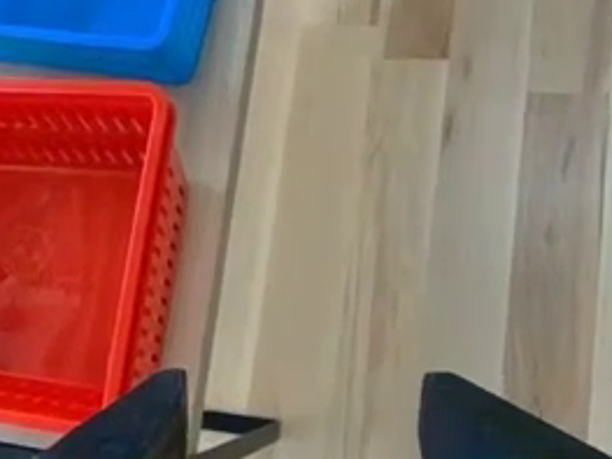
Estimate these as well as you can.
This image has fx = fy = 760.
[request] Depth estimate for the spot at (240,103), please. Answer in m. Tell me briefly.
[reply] Approximately 0.313 m.
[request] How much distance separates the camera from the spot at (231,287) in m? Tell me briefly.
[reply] 0.447 m or so.
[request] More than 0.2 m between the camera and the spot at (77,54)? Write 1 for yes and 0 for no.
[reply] 1
